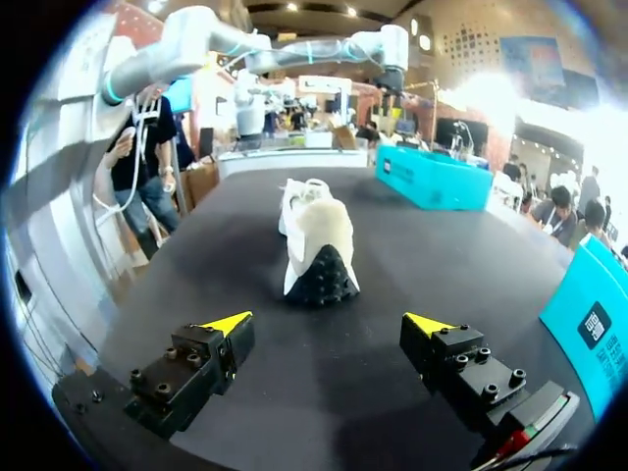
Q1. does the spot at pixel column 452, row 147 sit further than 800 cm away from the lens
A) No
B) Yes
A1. A

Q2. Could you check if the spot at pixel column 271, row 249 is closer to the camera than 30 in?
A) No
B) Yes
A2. B

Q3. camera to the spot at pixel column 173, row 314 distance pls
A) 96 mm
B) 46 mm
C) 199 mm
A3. C

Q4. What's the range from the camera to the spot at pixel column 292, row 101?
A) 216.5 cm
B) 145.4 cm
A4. B

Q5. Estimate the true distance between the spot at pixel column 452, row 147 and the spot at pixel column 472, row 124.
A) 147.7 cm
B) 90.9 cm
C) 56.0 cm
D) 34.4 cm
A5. B

